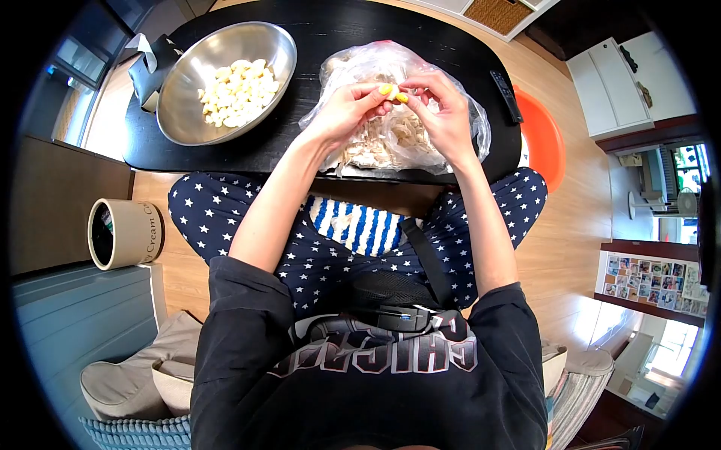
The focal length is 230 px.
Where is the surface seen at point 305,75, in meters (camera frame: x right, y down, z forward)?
(-0.107, -0.294, 0.344)

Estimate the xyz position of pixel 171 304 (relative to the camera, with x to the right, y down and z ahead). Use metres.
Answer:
(-0.801, 0.295, 0.684)

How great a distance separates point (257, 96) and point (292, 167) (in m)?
0.199

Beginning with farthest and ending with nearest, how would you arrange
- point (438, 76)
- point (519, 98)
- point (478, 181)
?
1. point (519, 98)
2. point (478, 181)
3. point (438, 76)

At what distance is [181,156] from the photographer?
31.4cm

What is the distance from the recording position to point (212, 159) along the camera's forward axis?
32.9 centimetres

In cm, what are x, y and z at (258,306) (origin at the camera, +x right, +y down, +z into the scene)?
(-13.3, 9.3, 26.1)

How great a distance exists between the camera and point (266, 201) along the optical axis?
26.1 cm

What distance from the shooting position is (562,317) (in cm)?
96.8

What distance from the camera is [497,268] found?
0.917 feet

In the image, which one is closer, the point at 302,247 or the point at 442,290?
the point at 302,247

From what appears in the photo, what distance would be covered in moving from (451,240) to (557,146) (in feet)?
2.027

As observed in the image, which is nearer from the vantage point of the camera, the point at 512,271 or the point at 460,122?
the point at 460,122

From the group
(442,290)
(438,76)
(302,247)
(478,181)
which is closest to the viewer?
(438,76)

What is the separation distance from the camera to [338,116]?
0.241 meters

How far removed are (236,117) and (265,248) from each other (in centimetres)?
24.3

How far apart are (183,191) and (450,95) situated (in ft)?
1.211

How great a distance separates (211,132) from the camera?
0.321 m

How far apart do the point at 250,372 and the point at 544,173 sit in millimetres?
906

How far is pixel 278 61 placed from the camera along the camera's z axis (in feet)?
0.936

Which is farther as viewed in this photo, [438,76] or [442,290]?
[442,290]

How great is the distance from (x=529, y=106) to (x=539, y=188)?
478 millimetres

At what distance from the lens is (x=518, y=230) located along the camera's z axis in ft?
1.211
